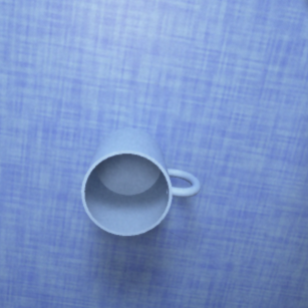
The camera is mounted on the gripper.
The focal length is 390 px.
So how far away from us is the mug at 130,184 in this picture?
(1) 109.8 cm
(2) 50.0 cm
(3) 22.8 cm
(2)
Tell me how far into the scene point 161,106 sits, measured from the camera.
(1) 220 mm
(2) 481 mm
(2)
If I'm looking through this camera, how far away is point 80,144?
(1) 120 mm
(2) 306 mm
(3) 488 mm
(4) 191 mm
(3)
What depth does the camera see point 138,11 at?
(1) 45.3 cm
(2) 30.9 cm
(1)
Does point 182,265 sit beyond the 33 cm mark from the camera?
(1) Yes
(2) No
(1)
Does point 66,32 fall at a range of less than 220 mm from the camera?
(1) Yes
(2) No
(2)
